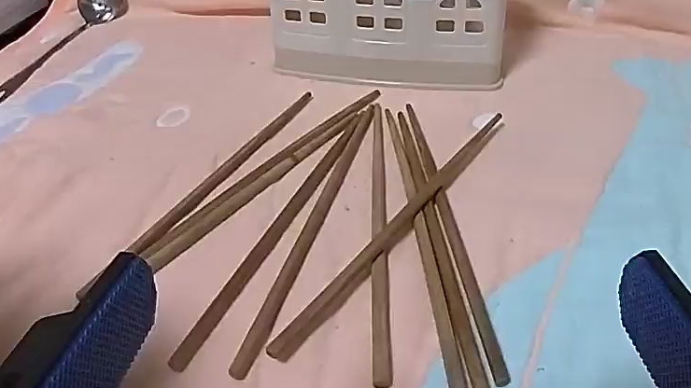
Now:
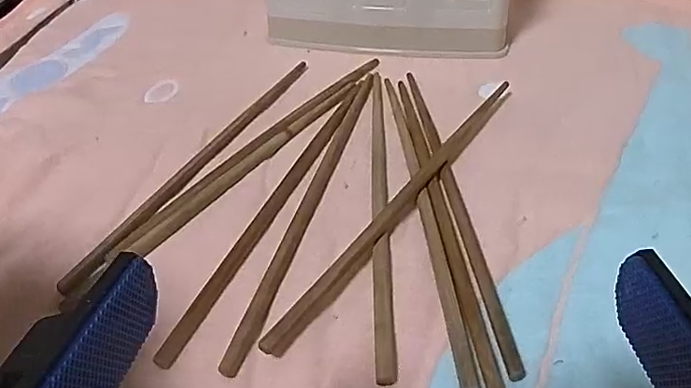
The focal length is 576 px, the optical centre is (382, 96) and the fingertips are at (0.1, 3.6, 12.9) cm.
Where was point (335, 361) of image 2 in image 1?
[336, 366]
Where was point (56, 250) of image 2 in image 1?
[73, 264]
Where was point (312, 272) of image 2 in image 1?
[316, 285]
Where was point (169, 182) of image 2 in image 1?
[181, 203]
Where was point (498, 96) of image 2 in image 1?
[491, 127]
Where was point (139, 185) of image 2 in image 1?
[152, 205]
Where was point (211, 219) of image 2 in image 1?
[221, 237]
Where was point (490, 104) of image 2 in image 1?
[484, 134]
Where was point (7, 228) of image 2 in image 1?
[26, 241]
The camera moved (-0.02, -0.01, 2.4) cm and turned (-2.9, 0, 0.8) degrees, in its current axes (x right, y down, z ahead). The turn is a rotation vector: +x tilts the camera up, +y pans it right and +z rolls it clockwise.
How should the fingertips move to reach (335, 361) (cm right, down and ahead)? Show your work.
Same point in image 1: (336, 366)
Lens distortion: too large to triangulate
Estimated depth ~ 21.7 cm
Right of the camera ~ -1.9 cm
Down from the camera ~ 10.8 cm
From the fingertips = (right, down, depth) - fingertips = (-1.9, 10.8, 21.7) - (0.1, 3.6, 12.9) = (-2.0, 7.2, 8.8) cm
Between the fingers? no
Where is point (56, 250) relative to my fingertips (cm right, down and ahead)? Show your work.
Same point in image 1: (73, 264)
Lens distortion: too large to triangulate
Estimated depth ~ 26.4 cm
Right of the camera ~ -17.4 cm
Down from the camera ~ 8.2 cm
From the fingertips = (right, down, depth) - fingertips = (-17.4, 8.2, 26.4) - (0.1, 3.6, 12.9) = (-17.5, 4.6, 13.5) cm
Between the fingers? no
